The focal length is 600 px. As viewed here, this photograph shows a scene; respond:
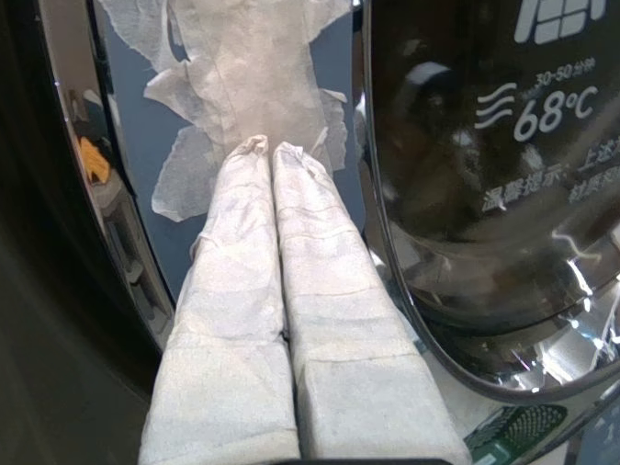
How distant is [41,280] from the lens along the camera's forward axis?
0.613 feet

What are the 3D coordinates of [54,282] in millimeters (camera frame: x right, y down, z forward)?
(-84, 17, 189)

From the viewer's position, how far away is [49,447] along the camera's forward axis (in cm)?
21.0

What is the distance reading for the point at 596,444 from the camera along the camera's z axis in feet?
1.566

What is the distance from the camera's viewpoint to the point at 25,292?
18.6 centimetres

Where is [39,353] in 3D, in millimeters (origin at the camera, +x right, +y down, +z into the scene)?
(-92, 41, 195)

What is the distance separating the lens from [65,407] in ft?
0.684

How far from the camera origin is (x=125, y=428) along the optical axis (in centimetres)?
22.9

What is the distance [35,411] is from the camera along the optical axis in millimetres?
202

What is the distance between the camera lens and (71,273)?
0.188 m

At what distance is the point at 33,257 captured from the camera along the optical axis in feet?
0.598
